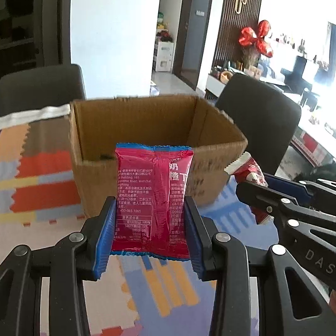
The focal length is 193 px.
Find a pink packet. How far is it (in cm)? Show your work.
Location: (153, 200)
Opposite edges: (116, 200), (183, 203)
Size in pixels = √((183 − 116)² + (203 − 200)²) = 67 px
Actual size ≈ 4.1 cm
Depth = focal length × actual size ÷ size in pixels = 193 × 4.1 ÷ 67 = 11.8 cm
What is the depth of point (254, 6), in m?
1.76
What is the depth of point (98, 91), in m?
1.36
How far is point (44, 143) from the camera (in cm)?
43.3
